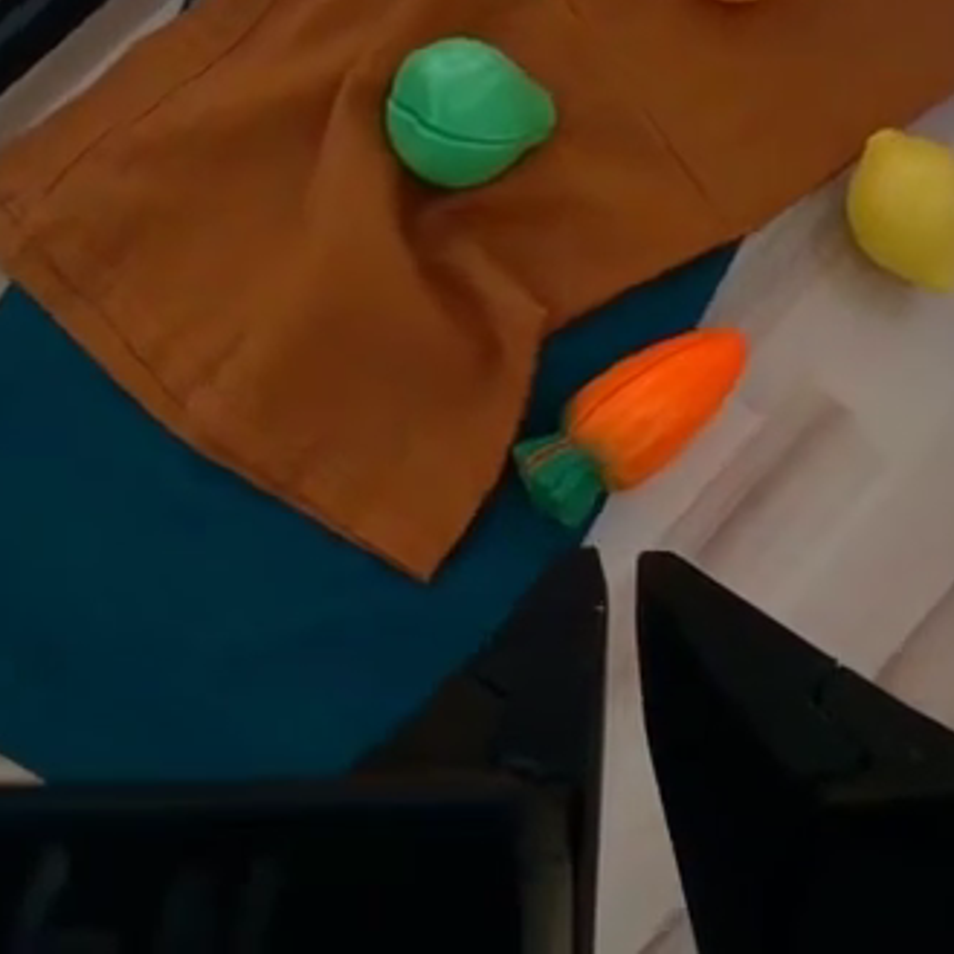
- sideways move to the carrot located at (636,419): right 0.022 metres
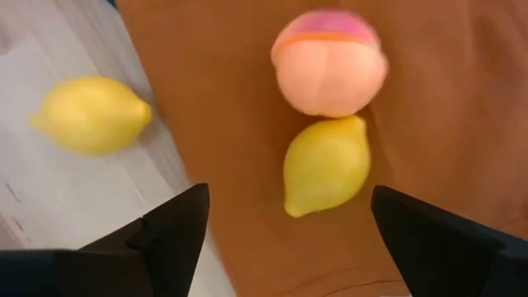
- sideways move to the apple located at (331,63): right 0.020 metres
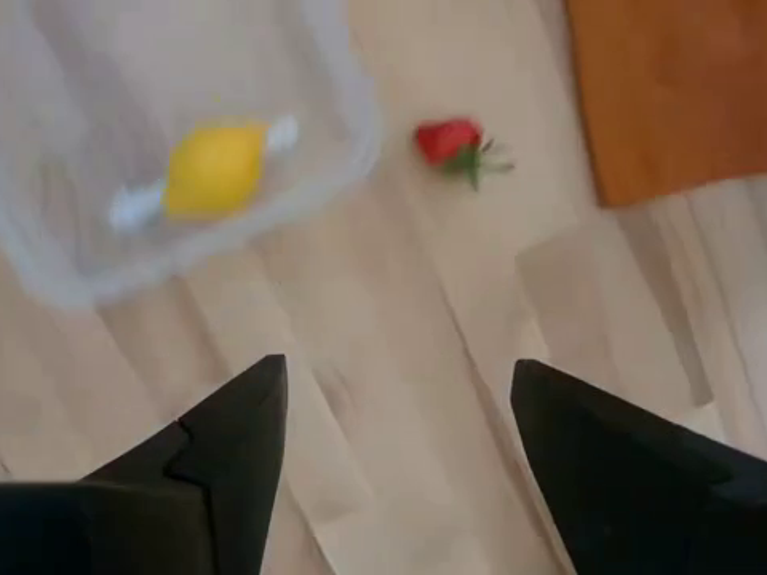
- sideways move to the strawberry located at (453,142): right 0.045 metres
